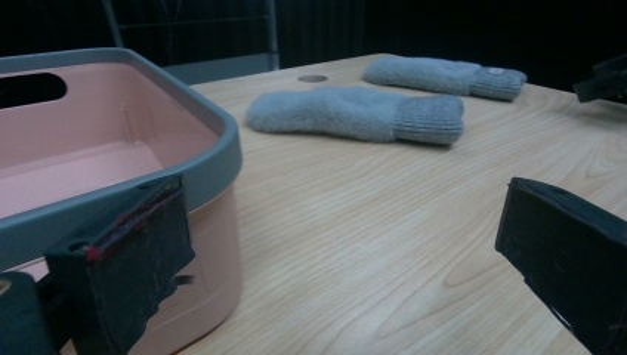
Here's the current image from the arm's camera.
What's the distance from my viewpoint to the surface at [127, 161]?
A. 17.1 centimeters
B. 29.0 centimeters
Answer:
B
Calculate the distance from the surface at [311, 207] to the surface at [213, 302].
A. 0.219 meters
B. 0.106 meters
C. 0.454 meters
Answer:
B
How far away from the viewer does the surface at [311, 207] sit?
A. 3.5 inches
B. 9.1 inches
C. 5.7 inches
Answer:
B
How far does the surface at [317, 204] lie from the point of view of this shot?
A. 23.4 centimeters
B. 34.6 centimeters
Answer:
A
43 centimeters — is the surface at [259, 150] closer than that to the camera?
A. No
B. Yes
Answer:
B
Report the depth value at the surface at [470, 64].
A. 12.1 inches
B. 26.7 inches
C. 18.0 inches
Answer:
C
